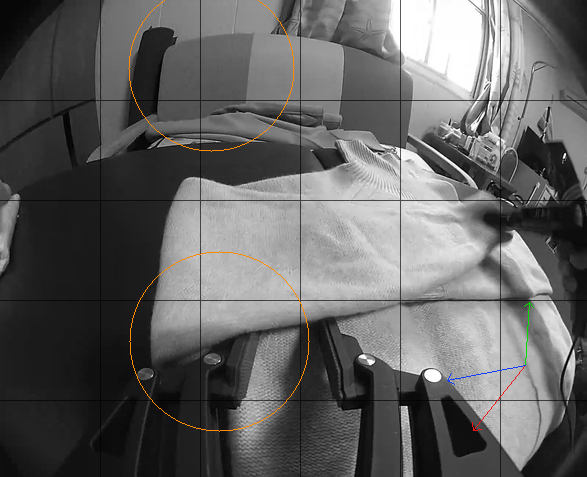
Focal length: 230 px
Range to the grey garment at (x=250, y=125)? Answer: Its depth is about 60.8 cm.
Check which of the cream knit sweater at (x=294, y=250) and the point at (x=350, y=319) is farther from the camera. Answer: the cream knit sweater at (x=294, y=250)
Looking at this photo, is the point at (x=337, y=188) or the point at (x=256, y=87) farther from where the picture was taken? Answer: The point at (x=256, y=87), by depth.
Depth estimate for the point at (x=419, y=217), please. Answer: Depth: 20.9 cm.
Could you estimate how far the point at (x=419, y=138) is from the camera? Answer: The depth is 114.4 cm.
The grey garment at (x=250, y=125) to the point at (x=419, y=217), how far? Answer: Around 59.7 cm.
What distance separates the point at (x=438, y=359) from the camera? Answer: Close to 10.8 cm.
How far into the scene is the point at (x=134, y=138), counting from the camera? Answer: Maybe 53.3 cm.
